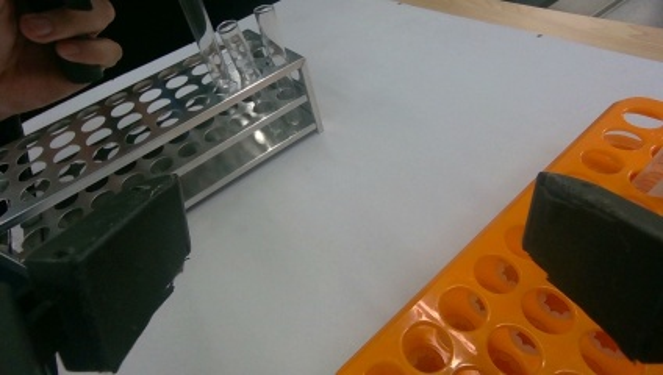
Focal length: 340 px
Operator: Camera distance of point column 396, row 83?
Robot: 34.4 centimeters
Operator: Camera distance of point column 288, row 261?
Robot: 22.8 centimeters
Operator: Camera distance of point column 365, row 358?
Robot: 13.5 centimeters
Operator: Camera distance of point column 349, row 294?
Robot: 20.5 centimeters
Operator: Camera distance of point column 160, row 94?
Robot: 26.7 centimeters
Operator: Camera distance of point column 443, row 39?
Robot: 38.5 centimeters
